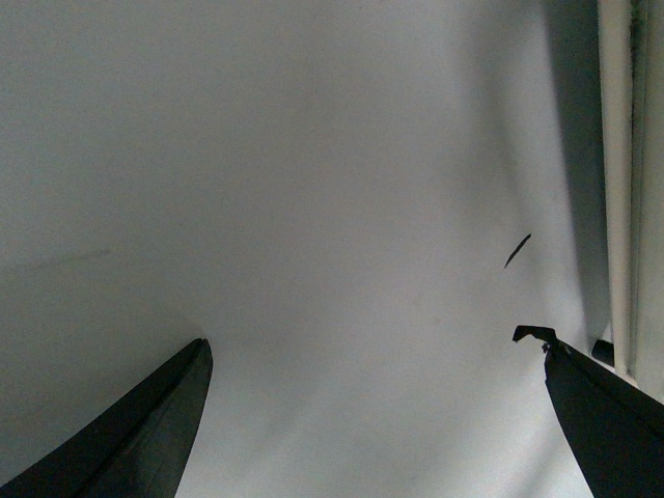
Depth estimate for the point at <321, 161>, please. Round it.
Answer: Roughly 10 cm.
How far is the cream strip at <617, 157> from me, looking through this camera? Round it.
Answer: Roughly 15 cm.
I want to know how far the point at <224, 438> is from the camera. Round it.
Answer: Roughly 11 cm.
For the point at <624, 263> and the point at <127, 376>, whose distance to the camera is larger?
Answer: The point at <624, 263>.
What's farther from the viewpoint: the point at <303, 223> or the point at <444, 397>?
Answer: The point at <444, 397>.
